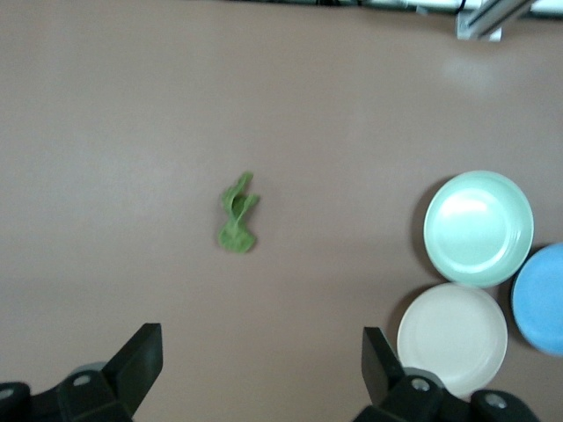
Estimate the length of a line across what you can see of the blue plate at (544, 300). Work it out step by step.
Physical size: about 17.0 cm
Edges: (537, 251), (537, 348)
Size in the image = 348 - 251 = 97 px
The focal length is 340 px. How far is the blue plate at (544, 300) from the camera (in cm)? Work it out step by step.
Depth = focal length * physical size / size in the image = 340 * 17.0 / 97 = 59.6 cm
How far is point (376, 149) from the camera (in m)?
0.60
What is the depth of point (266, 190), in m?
0.59
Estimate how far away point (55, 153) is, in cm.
56.3
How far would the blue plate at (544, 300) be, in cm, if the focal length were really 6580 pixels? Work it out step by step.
Depth = focal length * physical size / size in the image = 6580 * 17.0 / 97 = 1153.2 cm
